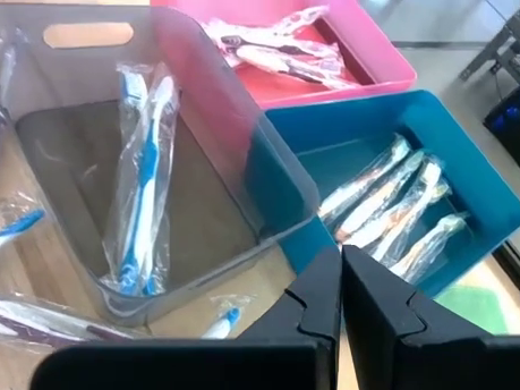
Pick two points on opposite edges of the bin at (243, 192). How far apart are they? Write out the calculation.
True span ≈ 15.0 cm
Opposite edges: (37, 178), (230, 71)
Span in pixels = √((230 - 37)² + (178 - 71)²) = 221 px
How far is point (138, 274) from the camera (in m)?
0.209
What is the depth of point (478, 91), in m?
2.826
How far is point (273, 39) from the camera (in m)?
0.399
